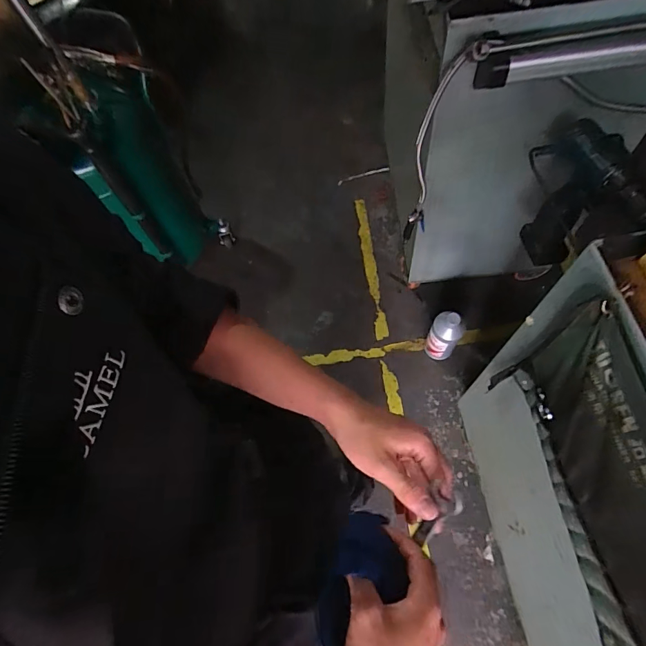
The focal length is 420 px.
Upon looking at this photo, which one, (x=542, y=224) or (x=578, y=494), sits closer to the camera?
(x=578, y=494)

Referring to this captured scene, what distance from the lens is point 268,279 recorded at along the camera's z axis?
1711 mm

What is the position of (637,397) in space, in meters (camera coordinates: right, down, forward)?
(0.340, 0.081, 0.450)

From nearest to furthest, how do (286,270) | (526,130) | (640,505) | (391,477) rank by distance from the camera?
(391,477) → (640,505) → (526,130) → (286,270)

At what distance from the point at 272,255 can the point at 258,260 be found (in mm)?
62

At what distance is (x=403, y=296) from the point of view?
1.600 metres

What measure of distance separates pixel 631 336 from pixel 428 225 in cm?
74.0

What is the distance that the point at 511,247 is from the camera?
47.24 inches

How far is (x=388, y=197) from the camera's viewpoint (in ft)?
5.931

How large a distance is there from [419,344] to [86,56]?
1304 mm

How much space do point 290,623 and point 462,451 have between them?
3.559 ft

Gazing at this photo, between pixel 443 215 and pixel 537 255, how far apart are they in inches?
17.12

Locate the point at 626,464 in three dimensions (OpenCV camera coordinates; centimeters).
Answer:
(33.7, 15.8, 46.3)

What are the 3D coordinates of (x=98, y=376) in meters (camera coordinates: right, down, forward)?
(-0.111, 0.026, 0.205)

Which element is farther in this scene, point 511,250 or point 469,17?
point 511,250

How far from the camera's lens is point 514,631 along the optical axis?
1.140 meters

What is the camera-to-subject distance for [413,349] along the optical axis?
1479mm

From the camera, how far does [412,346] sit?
4.878 feet

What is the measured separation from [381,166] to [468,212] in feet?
2.802

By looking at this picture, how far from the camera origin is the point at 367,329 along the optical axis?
5.249 ft

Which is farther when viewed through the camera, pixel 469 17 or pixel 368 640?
pixel 469 17

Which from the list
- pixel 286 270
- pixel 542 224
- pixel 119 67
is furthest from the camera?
pixel 286 270

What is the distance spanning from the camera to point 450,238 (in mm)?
1182
